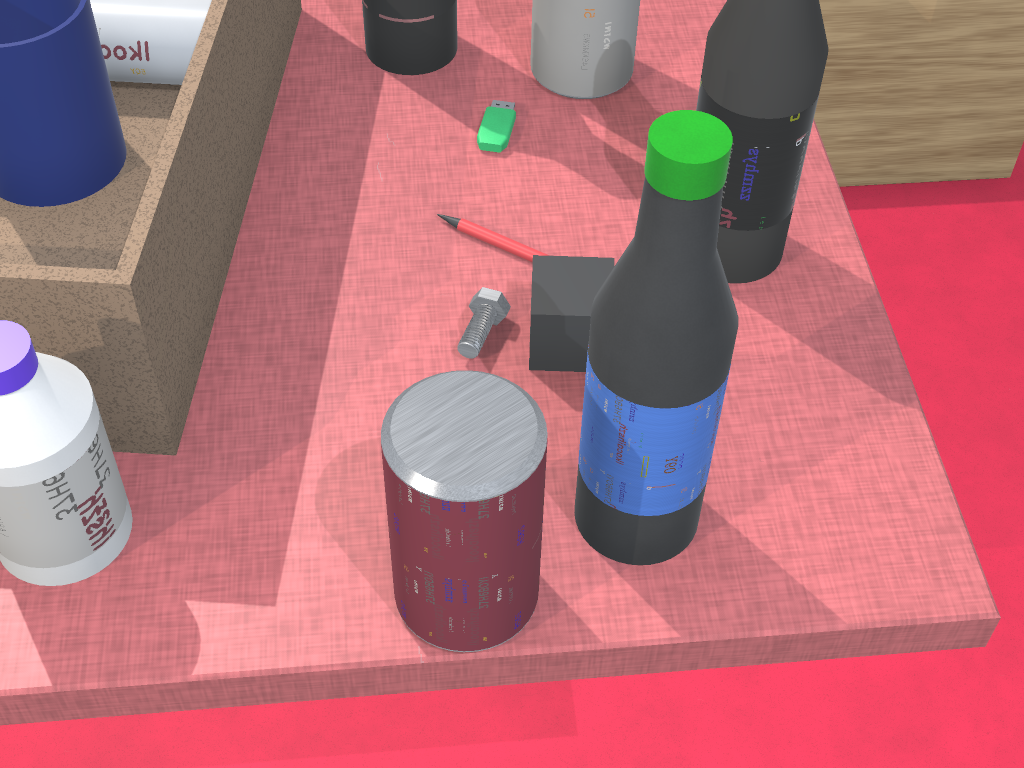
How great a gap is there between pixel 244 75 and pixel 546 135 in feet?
0.614

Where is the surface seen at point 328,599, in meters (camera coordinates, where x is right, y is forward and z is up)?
(-0.084, 0.640, -0.099)

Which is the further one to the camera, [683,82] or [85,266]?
[683,82]

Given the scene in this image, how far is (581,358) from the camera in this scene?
0.724 m

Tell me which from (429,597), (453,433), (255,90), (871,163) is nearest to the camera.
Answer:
(453,433)

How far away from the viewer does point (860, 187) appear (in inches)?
78.93

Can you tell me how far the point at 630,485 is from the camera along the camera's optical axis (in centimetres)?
60.9

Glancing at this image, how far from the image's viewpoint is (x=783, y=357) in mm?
741

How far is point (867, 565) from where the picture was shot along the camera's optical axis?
25.85 inches

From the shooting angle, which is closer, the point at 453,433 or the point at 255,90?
the point at 453,433

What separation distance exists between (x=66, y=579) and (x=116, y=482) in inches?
2.01

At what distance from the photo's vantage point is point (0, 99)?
746 millimetres

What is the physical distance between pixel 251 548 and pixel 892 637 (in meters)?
0.301

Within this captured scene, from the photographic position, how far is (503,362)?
73.6 centimetres

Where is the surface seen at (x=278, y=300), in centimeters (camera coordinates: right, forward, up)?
(-12.7, 76.3, 4.6)

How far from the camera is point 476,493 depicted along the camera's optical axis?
1.746 ft

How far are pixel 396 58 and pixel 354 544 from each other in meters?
0.362
